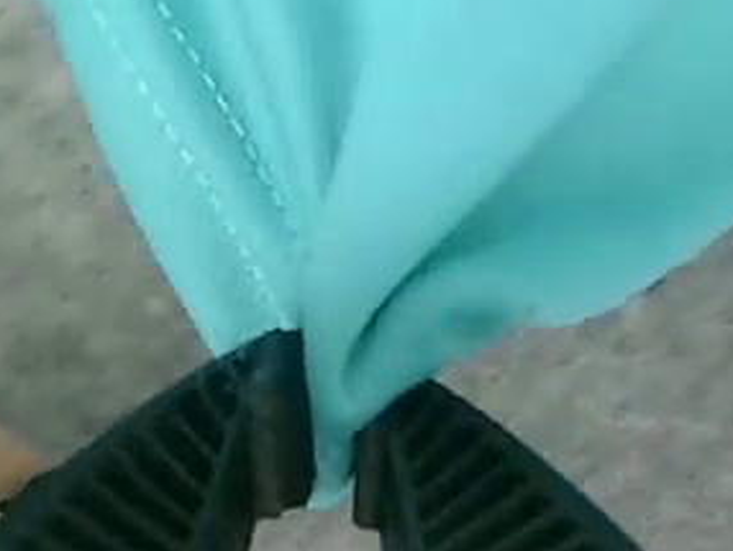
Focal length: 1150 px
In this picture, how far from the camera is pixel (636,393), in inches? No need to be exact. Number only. 8
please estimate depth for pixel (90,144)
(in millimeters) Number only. 194
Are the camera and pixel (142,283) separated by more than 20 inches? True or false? false
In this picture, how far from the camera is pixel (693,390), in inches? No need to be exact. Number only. 8
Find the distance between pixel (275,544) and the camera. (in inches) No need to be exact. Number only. 9
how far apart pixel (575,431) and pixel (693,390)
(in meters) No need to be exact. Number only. 0.02
